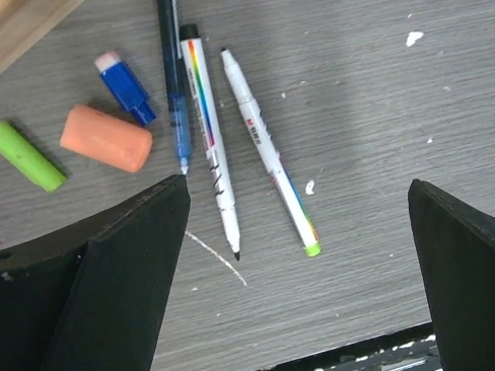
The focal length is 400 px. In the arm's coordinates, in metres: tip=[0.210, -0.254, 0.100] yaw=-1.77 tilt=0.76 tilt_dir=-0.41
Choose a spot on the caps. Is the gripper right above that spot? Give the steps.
Caps: pixel (29, 158)
Where the gripper would land: (272, 152)
Error right in the image ≈ -0.124 m
Error up in the image ≈ -0.001 m
Image right, in the arm's axes = (cos(yaw), sin(yaw)) = (cos(-1.77), sin(-1.77)) = (-0.198, -0.980)
Image up, in the arm's axes = (-sin(yaw), cos(yaw)) = (0.980, -0.198)
Move = error right × image right + error up × image up = -0.124 × (-0.198, -0.980) + (-0.001) × (0.980, -0.198) = (0.024, 0.122) m
Target = tip + move = (0.210, -0.254) + (0.024, 0.122) = (0.234, -0.132) m
Distance to move = √(0.024² + 0.122²) = 0.124 m
Lined up (within 0.02 m)? 0.124 ≥ 0.02, so no
